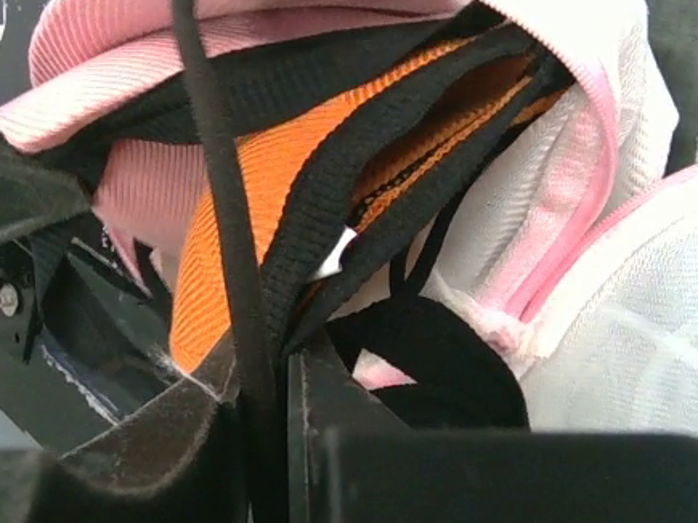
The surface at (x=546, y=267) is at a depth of 192 mm.
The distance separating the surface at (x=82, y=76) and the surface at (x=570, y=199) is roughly 123 mm.
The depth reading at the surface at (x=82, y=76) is 151 mm.
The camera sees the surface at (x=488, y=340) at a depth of 193 mm.
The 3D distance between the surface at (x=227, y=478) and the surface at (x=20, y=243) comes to 366 mm.
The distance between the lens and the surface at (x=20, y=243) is 401 mm.
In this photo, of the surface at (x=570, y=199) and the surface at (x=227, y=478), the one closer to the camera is the surface at (x=227, y=478).
